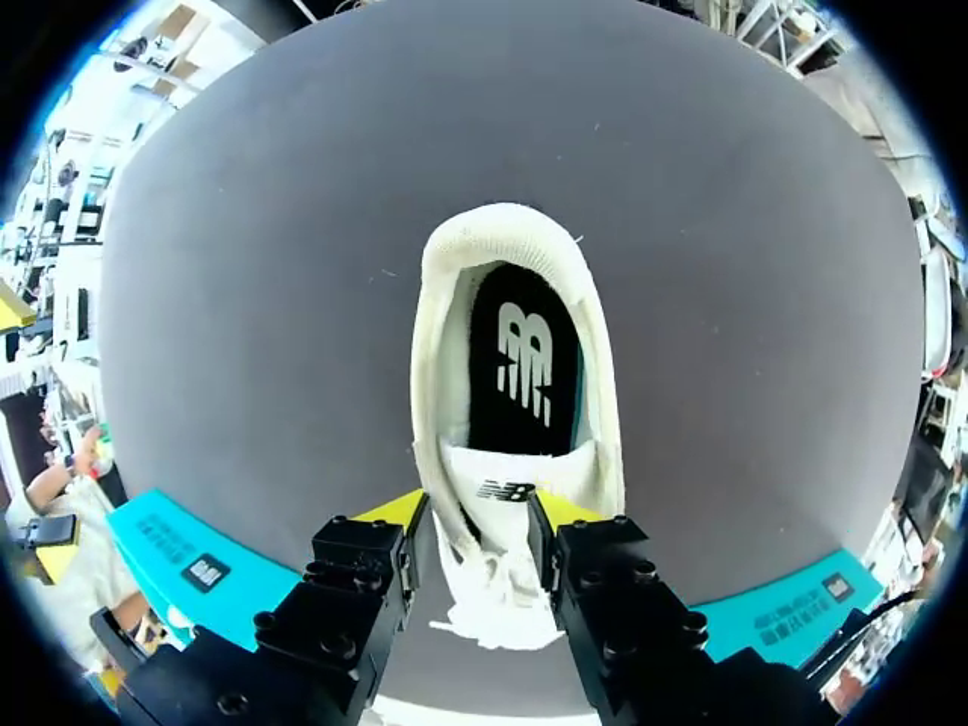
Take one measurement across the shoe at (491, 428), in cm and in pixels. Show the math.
Real size ≈ 7.8 cm
Opposite edges: (415, 436), (618, 416)
Size in pixels = sqrt((618 - 415)^2 + (436 - 416)^2) = 204 px
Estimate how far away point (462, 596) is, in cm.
15.3
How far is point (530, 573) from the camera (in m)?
0.13
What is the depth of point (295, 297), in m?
0.21
